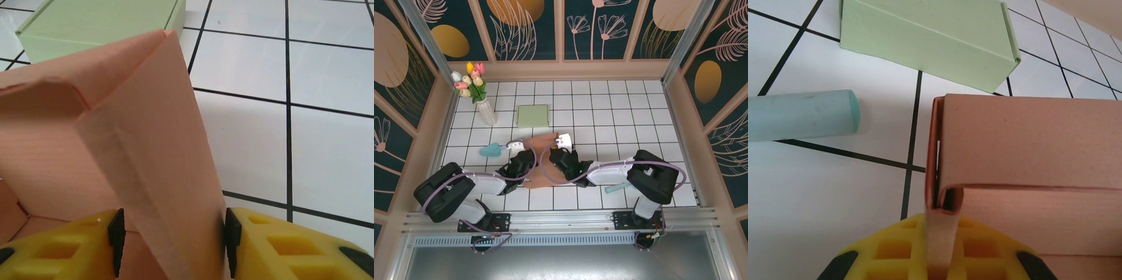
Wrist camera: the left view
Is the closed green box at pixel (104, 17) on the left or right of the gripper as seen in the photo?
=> left
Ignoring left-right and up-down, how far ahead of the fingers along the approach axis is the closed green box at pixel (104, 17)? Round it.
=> 22 cm
